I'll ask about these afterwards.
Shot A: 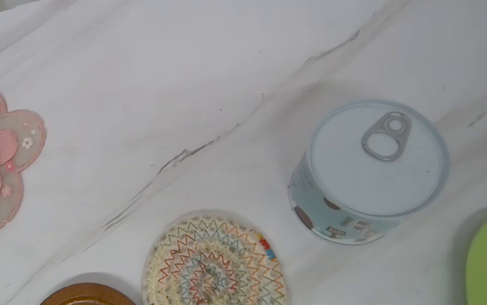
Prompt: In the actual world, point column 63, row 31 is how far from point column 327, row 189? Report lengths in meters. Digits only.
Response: 0.303

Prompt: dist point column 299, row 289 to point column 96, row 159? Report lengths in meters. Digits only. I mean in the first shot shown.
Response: 0.191

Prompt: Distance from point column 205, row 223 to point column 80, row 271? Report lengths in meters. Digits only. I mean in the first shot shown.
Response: 0.107

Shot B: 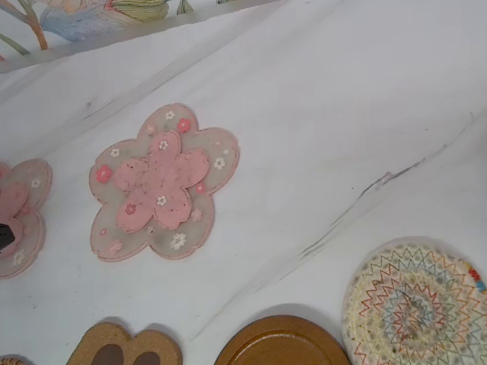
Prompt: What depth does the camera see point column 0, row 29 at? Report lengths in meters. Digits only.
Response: 0.563

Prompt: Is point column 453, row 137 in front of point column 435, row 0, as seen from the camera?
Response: yes

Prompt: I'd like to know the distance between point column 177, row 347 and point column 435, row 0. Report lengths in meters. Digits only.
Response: 0.363

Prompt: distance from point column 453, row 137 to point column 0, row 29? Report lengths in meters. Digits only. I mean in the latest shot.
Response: 0.559

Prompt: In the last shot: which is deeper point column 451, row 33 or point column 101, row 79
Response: point column 101, row 79

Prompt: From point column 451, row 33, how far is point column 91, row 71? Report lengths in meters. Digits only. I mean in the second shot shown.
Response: 0.390

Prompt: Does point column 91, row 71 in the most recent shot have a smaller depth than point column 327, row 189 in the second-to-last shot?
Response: no

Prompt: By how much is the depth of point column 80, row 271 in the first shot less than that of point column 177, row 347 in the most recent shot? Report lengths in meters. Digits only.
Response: 0.045

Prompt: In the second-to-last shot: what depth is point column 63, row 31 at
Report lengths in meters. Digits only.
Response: 0.362

